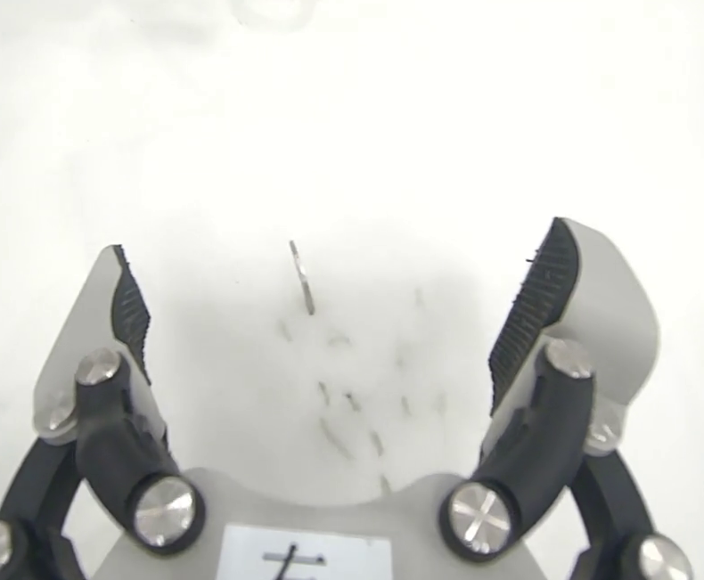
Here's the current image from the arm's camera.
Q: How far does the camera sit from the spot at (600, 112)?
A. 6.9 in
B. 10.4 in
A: A. 6.9 in
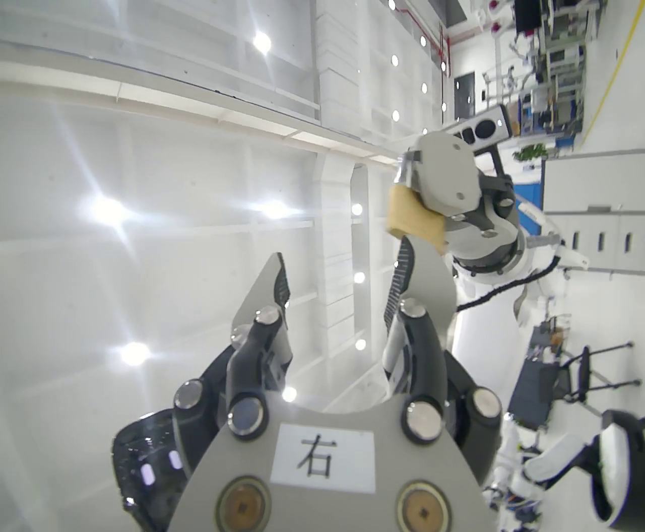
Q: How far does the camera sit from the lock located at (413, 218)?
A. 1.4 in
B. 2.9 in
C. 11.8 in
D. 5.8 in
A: D. 5.8 in
